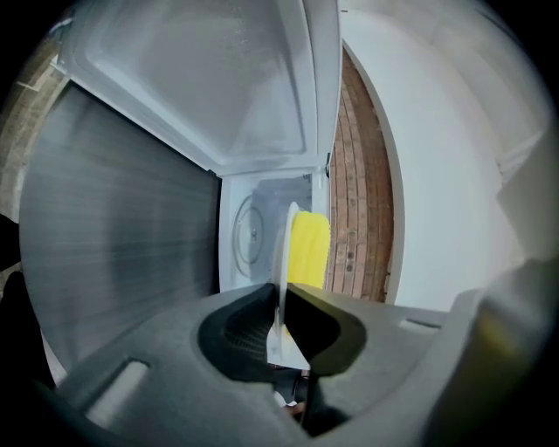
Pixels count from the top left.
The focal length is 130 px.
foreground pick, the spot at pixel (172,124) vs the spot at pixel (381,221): The spot at pixel (172,124).
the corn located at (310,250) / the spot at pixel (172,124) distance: 23.2 cm.
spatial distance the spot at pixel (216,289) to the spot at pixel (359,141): 97.7 cm.
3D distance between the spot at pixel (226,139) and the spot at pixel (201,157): 7.2 cm.
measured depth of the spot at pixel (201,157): 20.3 cm.
